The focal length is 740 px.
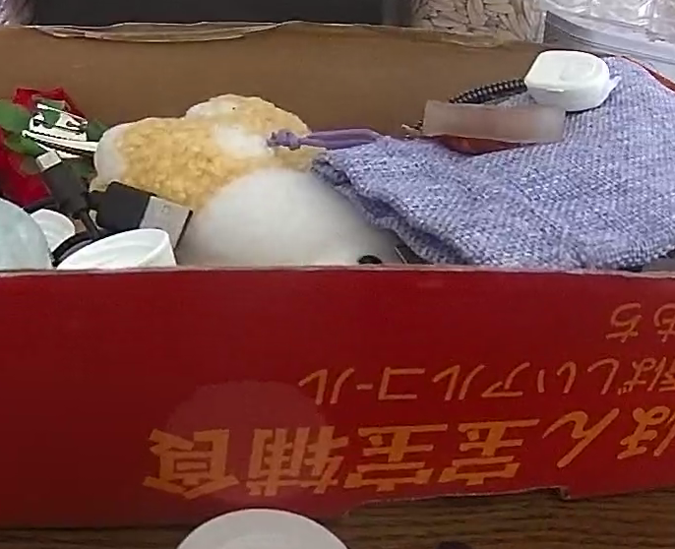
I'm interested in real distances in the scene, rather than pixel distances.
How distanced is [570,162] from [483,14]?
0.374 meters

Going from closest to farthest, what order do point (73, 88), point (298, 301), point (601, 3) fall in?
point (298, 301), point (73, 88), point (601, 3)

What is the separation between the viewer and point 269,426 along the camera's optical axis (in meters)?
0.142

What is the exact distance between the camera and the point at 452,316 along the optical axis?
0.135m

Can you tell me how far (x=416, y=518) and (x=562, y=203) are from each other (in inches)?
3.28

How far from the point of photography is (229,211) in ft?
0.648

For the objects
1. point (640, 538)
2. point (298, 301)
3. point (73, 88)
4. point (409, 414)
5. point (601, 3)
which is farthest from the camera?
point (601, 3)

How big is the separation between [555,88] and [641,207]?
6.9cm

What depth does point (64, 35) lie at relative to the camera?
30.2 centimetres

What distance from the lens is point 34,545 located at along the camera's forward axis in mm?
148

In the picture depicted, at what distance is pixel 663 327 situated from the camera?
14.9 centimetres

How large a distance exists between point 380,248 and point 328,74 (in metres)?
0.173

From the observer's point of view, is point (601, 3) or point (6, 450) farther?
point (601, 3)

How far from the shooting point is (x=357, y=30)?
328 mm

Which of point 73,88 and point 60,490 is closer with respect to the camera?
point 60,490

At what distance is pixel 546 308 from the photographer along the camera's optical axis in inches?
5.46

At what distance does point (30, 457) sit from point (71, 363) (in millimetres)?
27

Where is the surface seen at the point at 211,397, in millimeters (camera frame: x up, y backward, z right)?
(-23, -135, -24)

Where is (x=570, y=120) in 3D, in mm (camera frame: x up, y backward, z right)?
(47, -212, 71)

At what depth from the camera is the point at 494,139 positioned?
20.4 centimetres

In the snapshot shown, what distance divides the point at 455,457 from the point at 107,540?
8.1cm

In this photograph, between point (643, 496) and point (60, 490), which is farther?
point (643, 496)

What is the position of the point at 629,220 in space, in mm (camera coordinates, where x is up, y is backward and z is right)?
(14, -164, 69)
